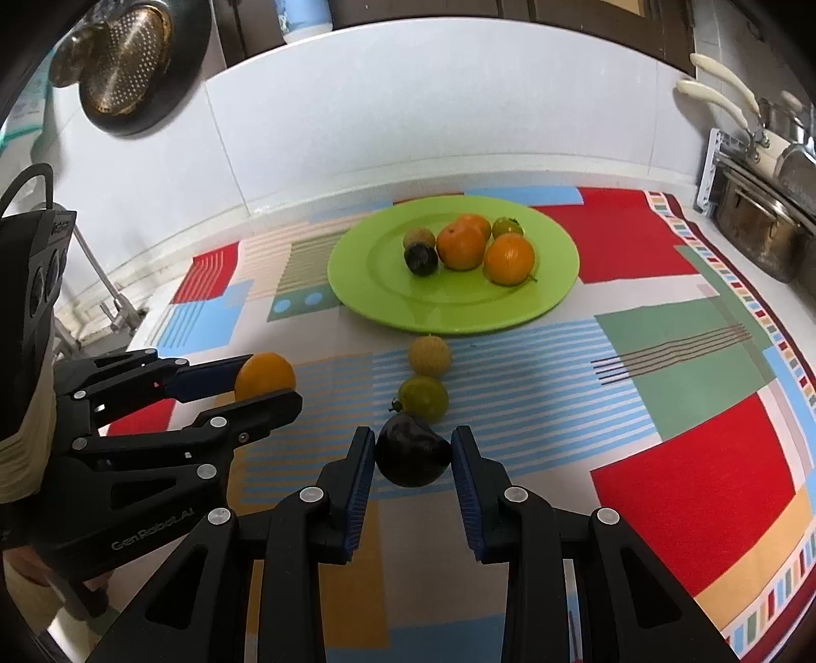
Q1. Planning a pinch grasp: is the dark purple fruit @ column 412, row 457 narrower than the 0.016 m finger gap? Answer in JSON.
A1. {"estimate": false}

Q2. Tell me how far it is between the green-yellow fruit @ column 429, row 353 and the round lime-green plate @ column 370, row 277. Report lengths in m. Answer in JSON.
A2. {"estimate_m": 0.109}

